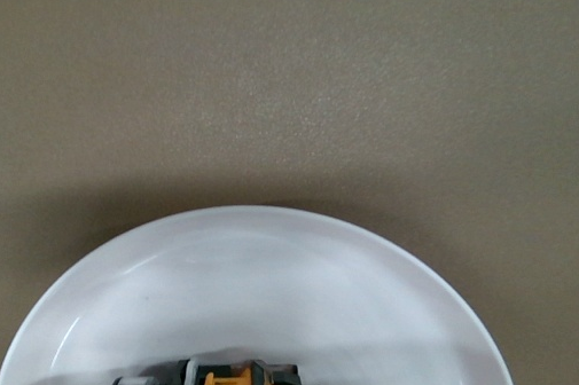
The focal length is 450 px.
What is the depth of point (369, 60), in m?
0.148
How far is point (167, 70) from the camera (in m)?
0.152
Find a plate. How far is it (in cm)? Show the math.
Pixel: (227, 283)
Edge pixels: (21, 327), (504, 362)
Span in the image = sqrt((504 - 21)^2 + (362 - 327)^2) = 484 px
True span ≈ 16.3 cm
Distance = focal length * true span / span in the image = 450 * 16.3 / 484 = 15.2 cm
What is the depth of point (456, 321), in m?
0.151
